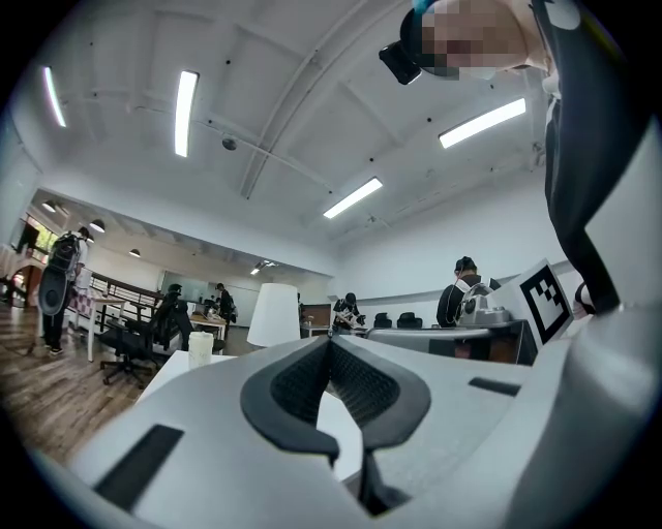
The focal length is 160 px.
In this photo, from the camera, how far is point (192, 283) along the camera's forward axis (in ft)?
14.777

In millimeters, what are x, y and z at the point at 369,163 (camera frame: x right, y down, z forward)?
(608, -1595, 2198)

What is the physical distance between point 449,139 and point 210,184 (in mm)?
3896

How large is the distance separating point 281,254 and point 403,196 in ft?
9.039

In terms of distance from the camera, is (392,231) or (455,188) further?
(392,231)

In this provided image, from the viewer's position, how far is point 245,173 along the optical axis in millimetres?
2315

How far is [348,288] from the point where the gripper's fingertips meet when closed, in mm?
3749

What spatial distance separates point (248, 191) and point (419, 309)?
155.75 inches

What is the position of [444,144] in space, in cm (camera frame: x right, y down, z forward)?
(124.3, -132.5, 124.4)

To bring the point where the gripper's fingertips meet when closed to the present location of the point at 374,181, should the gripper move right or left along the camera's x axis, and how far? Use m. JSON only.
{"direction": "right", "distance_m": 0.564}

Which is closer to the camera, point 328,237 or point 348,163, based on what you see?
point 348,163

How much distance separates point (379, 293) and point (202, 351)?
10.320 ft

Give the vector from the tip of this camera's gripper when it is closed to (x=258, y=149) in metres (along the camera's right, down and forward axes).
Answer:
(-0.911, -1.469, 1.457)

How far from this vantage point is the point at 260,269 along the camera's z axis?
5.606 metres

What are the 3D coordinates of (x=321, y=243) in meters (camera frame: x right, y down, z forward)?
(-0.267, -0.534, 4.014)

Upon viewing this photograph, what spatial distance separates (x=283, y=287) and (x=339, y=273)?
3718 mm

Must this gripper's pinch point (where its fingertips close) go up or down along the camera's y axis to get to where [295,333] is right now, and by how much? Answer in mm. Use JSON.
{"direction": "down", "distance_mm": 136}

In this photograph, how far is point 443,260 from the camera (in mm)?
2384

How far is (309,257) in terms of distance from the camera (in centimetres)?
371.3

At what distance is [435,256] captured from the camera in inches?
97.84

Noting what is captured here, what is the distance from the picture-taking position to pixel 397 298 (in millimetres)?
2925

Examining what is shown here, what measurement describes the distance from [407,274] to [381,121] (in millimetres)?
2537

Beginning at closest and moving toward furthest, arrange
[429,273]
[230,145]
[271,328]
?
1. [271,328]
2. [230,145]
3. [429,273]

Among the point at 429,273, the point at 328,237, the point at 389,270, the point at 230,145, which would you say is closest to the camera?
the point at 230,145

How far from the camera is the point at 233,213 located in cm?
272.0

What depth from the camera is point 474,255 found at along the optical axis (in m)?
2.014

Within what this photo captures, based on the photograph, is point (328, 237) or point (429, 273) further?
point (328, 237)
